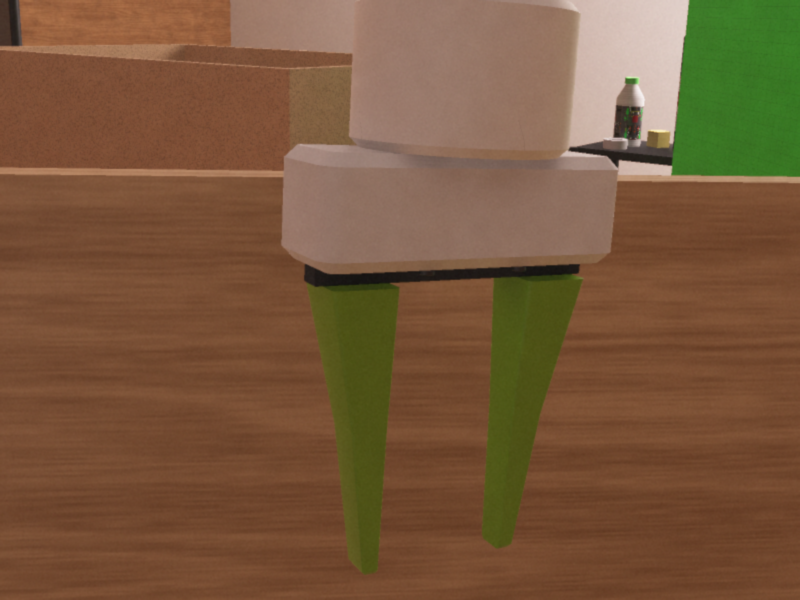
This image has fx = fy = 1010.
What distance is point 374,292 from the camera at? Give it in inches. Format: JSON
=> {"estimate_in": 12.0}
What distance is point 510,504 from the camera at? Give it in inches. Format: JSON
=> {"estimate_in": 14.0}
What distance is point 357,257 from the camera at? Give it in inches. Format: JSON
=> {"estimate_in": 11.5}
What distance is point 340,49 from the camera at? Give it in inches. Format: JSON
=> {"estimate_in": 197.3}
